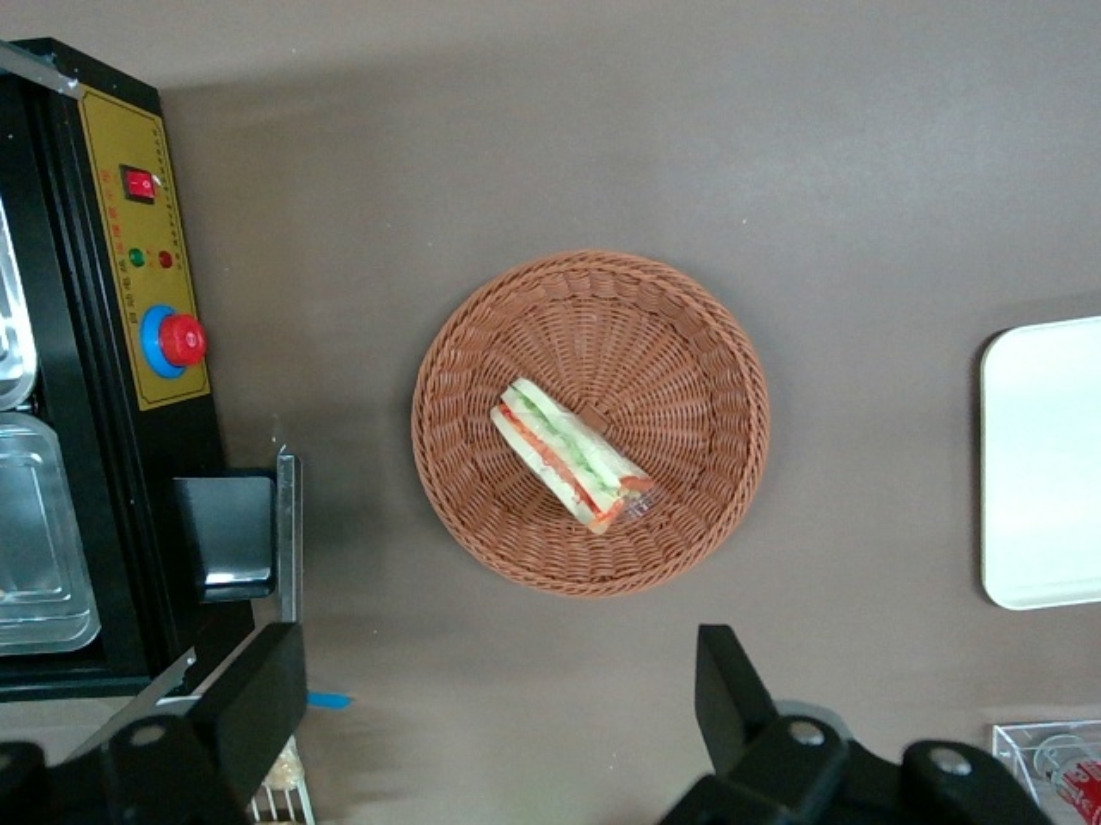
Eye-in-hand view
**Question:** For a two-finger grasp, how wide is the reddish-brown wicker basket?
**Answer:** Probably around 11.4 inches.

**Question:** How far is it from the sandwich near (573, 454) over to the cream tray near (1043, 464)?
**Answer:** Best guess: 16.9 inches.

